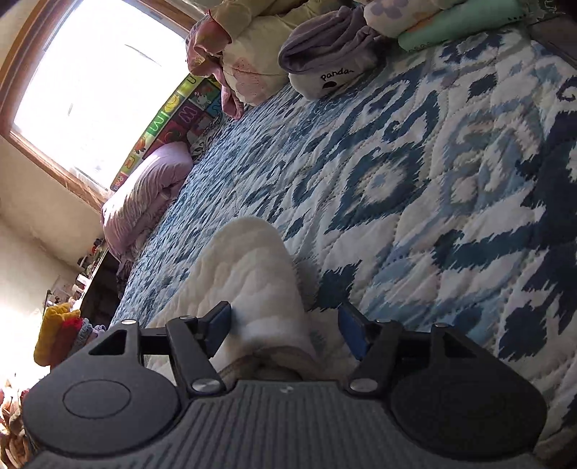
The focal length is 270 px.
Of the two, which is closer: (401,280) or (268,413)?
(268,413)

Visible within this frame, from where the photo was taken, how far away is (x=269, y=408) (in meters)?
0.049

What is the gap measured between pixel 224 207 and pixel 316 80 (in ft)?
0.863

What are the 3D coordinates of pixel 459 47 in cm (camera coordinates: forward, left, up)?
(18.4, -18.9, 21.3)

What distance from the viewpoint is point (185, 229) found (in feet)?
1.880

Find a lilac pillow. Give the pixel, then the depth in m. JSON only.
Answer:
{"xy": [144, 202], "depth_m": 1.204}

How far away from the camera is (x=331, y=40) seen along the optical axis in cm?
31.1

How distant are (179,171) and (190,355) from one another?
4.352 ft

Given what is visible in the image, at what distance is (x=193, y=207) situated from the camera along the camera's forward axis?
26.84 inches

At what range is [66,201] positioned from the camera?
159.2 cm

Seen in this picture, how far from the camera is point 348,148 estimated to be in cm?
24.7

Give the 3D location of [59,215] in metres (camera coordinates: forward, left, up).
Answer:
(1.633, 1.863, 0.232)

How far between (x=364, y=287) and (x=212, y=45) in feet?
2.552

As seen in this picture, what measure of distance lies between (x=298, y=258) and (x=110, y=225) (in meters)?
1.364

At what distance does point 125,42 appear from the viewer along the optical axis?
122.6 cm

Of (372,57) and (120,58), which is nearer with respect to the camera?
(372,57)

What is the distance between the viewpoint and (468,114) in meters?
0.143

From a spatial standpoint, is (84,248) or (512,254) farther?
(84,248)
